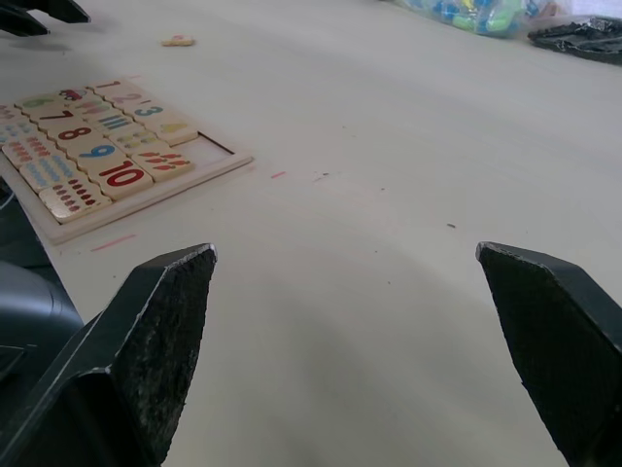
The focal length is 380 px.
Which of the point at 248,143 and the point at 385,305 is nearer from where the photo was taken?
the point at 385,305

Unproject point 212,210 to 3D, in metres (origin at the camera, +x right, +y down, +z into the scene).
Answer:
(-0.058, -0.009, 0.223)

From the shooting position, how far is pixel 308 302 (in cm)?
17.3

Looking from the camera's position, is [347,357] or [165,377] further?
[347,357]

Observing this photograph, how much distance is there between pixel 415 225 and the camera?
0.715 ft

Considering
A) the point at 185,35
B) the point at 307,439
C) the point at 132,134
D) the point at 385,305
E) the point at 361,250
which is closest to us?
the point at 307,439

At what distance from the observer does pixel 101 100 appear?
1.039 ft

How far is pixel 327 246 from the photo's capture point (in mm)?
203

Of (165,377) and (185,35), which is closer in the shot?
(165,377)

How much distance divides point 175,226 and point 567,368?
0.191m

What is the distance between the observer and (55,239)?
0.194 meters

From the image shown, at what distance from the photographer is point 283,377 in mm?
145

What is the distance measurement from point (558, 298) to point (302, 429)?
0.320ft

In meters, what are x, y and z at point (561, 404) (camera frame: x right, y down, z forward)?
(0.048, 0.034, 0.069)

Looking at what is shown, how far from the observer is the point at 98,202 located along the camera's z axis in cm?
21.3

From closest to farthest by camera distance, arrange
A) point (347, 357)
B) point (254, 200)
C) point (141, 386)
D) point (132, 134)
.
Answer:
point (141, 386) < point (347, 357) < point (254, 200) < point (132, 134)

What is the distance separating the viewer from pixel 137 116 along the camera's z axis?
29.7 cm

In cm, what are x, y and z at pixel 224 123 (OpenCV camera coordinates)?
(-7.1, -8.5, 30.9)

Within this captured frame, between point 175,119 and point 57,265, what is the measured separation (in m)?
0.155

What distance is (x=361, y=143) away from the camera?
29.0 cm

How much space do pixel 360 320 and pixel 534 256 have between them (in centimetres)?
9.5

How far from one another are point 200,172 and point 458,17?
1.778 ft

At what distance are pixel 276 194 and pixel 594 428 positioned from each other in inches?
7.76
